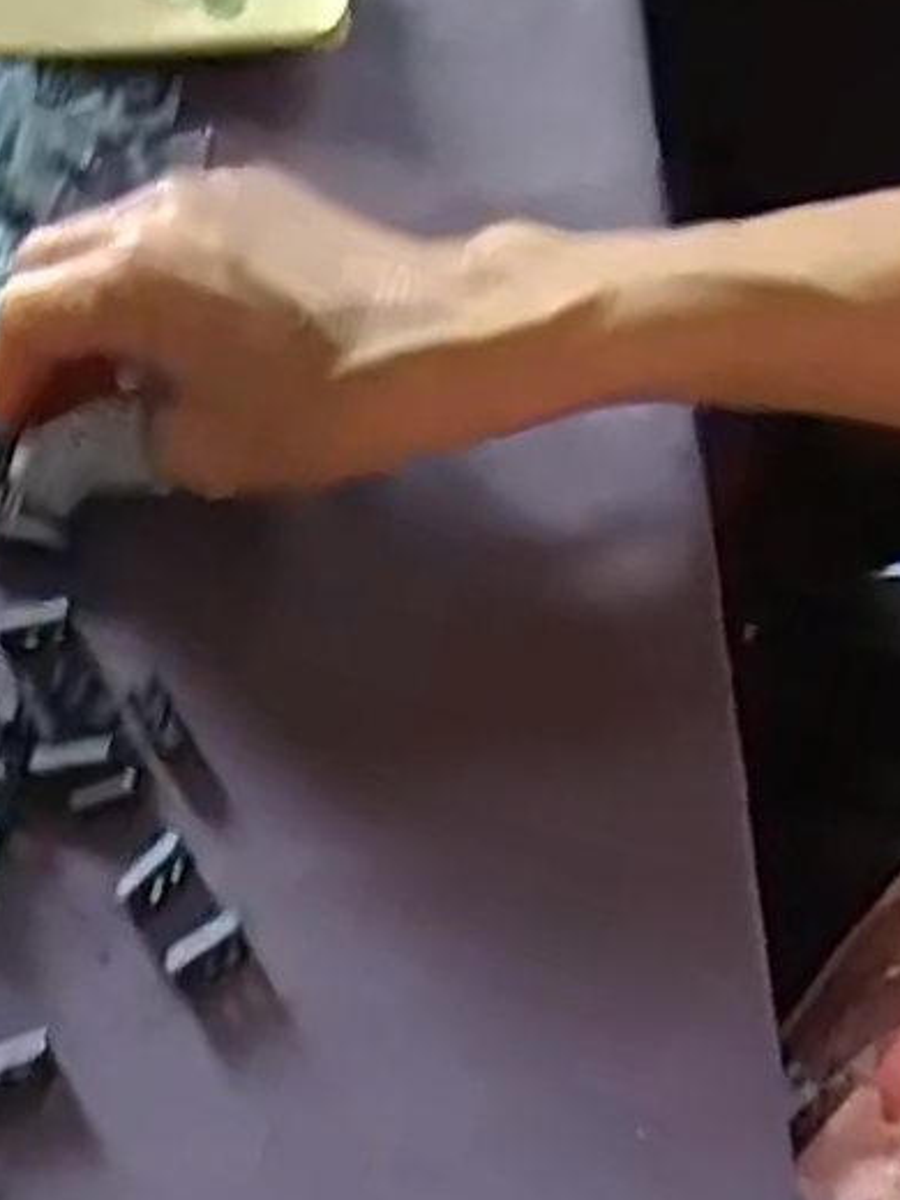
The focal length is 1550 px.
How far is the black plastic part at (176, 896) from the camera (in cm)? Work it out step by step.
Edges: (137, 854), (223, 977)
Physical size ≈ 3.3 cm
Size in the image = √((223 − 137)² + (977 − 854)²) = 150 px
Depth = focal length × physical size ÷ size in the image = 1550 × 3.3 ÷ 150 = 34.1 cm
